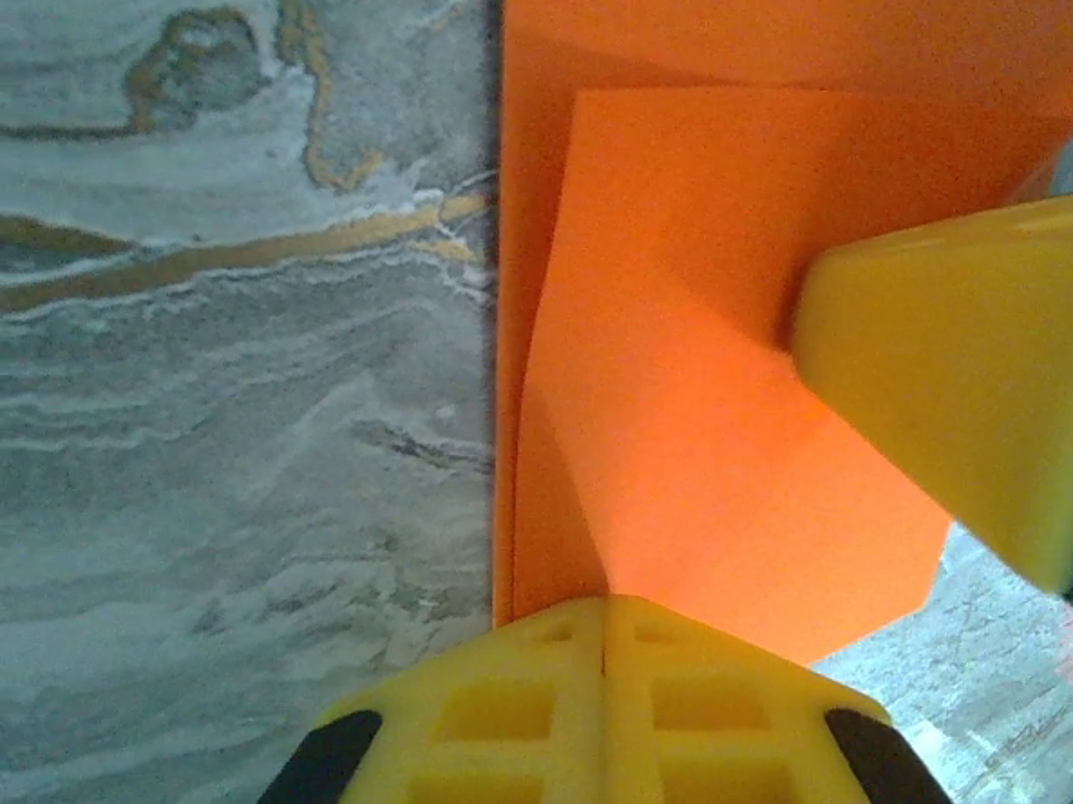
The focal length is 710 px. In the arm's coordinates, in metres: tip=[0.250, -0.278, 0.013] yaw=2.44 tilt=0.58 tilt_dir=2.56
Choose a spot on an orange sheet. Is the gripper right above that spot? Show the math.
Orange sheet: pixel (674, 473)
Where the gripper would land: (594, 633)
Gap right in the picture ≈ 0.010 m
Gap up in the picture ≈ 0.022 m
Picture right, in the arm's axes = (cos(yaw), sin(yaw)) = (cos(2.44), sin(2.44)) = (-0.764, 0.645)
Picture up, in the arm's axes = (-sin(yaw), cos(yaw)) = (-0.645, -0.764)
Move = gap right · picture right + gap up · picture up = 0.010 · (-0.764, 0.645) + 0.022 · (-0.645, -0.764) = (-0.022, -0.010) m
New position = tip + move = (0.250, -0.278) + (-0.022, -0.010) = (0.228, -0.288) m
Distance to move = √((-0.022)² + (-0.010)²) = 0.024 m
Lined up (within 0.02 m)? 0.024 ≥ 0.02, so no
